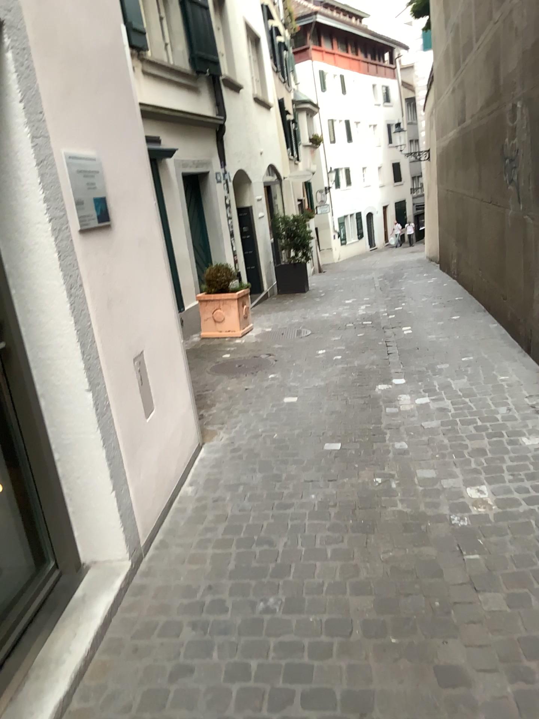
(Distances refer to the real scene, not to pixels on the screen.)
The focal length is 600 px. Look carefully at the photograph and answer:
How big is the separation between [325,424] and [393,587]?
1.82m

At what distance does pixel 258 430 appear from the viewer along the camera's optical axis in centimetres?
407

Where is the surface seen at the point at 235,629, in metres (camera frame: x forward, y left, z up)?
(2.14, 0.12, -0.97)

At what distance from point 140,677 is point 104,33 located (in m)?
2.70

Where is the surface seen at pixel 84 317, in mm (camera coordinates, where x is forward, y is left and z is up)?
(2289, 713, 153)

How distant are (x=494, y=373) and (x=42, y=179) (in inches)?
142

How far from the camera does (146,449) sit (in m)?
2.84

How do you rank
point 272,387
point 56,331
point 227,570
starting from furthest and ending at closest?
1. point 272,387
2. point 227,570
3. point 56,331

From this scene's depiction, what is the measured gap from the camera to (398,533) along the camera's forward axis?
8.63 feet

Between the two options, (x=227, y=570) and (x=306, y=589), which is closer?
(x=306, y=589)

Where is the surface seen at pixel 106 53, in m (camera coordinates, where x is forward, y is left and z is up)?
(2.79, 0.76, 1.42)

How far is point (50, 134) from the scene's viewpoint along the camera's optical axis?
86.3 inches

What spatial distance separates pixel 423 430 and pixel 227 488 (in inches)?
52.6

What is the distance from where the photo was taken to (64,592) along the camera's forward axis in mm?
2330

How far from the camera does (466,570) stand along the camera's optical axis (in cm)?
233

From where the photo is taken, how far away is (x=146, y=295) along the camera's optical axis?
3.11 meters

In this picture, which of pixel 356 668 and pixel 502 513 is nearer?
pixel 356 668

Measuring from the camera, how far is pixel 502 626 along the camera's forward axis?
2027mm

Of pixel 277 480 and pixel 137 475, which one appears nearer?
pixel 137 475

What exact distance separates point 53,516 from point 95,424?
0.42 meters

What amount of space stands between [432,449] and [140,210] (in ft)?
6.94

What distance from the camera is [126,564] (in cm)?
249

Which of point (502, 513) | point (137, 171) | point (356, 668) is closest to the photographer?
point (356, 668)
